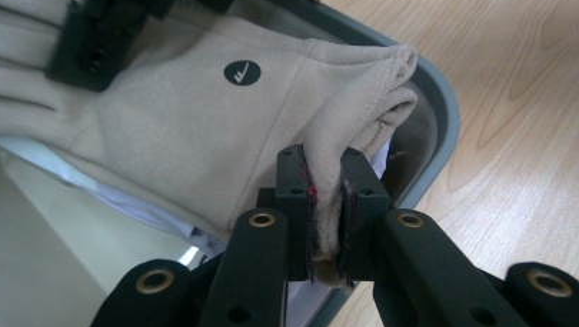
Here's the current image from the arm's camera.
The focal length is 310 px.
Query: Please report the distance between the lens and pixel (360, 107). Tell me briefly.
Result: I'd estimate 101 millimeters.
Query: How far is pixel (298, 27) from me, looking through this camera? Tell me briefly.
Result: The depth is 160 millimeters.
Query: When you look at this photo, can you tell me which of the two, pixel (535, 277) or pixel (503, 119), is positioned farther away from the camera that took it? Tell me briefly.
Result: Pixel (503, 119) is further.
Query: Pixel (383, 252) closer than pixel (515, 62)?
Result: Yes
